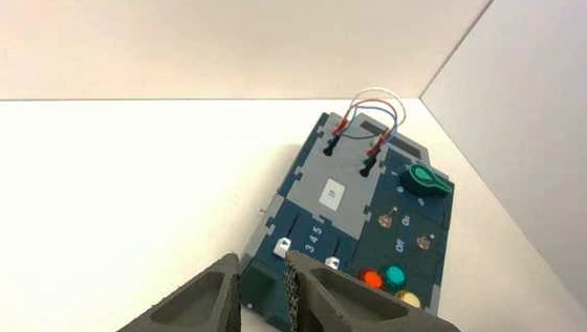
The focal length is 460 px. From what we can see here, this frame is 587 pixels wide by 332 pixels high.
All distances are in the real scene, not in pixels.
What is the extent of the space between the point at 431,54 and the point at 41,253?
0.769 meters

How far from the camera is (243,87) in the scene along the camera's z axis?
76.4cm

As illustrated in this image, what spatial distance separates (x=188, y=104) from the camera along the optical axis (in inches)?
27.32

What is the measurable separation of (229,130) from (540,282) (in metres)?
0.531

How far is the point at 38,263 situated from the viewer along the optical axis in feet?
1.467

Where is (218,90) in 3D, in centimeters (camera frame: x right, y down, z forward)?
(-12.5, -12.4, 74.3)

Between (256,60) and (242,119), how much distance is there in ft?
0.322

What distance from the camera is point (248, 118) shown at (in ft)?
2.382

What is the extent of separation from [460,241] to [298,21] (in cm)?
41.8

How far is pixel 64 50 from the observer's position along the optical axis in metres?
0.566

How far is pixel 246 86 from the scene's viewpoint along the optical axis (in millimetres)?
764

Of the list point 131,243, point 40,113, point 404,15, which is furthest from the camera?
point 404,15

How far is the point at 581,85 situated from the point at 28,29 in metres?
0.800

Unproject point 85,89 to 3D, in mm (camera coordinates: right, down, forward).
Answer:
(-299, -111, 625)

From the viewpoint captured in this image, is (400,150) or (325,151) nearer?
(325,151)

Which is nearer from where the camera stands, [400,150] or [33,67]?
[33,67]

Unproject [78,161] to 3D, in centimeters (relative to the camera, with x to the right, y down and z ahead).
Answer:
(-27.4, -0.6, 54.8)

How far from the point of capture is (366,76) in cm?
88.4

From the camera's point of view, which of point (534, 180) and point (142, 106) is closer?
point (142, 106)

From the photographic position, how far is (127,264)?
1.601ft

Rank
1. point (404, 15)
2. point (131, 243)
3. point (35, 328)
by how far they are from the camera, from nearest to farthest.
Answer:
point (35, 328) → point (131, 243) → point (404, 15)

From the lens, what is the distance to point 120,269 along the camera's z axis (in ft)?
1.575

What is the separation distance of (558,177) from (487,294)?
252 mm
